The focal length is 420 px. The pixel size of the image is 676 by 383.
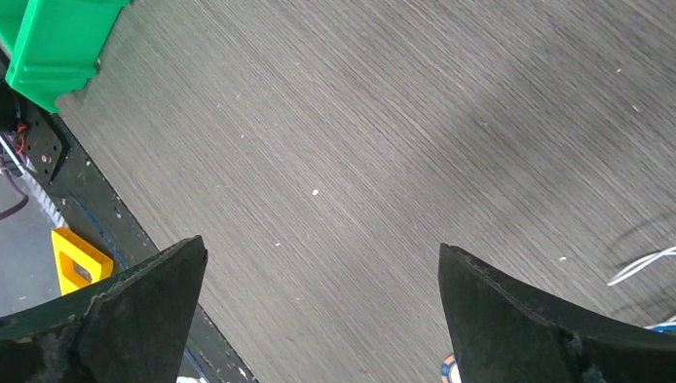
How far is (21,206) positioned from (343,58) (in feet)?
1.668

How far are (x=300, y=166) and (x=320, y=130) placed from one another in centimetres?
3.4

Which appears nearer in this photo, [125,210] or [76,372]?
[76,372]

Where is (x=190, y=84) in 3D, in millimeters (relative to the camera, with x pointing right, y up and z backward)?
(-130, 94, -367)

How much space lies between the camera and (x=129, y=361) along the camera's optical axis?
93 mm

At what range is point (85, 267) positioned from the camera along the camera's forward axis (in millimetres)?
474

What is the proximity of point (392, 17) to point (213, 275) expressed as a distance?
278mm

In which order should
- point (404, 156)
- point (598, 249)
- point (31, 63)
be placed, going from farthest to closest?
1. point (31, 63)
2. point (404, 156)
3. point (598, 249)

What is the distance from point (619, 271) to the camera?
24.1 centimetres

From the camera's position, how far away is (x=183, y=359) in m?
0.442

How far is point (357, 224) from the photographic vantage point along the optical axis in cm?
31.6

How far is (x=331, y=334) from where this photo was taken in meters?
0.348

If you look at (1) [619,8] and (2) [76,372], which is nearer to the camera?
(2) [76,372]

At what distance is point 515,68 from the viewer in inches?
9.69

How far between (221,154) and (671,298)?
32.8cm

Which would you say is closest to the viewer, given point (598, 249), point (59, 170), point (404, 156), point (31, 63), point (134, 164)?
point (598, 249)

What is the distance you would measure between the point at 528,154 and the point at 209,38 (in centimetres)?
26.0

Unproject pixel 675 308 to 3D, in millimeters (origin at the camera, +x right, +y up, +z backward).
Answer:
(185, -64, -232)

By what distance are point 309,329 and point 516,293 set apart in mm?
286

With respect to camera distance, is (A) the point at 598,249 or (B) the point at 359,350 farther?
(B) the point at 359,350

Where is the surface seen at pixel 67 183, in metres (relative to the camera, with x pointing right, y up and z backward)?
(-0.320, 0.009, -0.487)

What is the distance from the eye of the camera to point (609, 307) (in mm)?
247

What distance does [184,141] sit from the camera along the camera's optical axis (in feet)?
1.259
